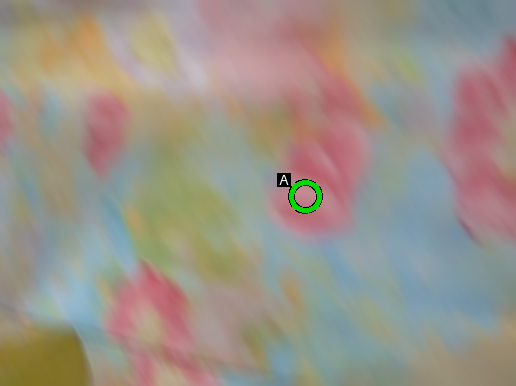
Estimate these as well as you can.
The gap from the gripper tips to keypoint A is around 0.07 m.
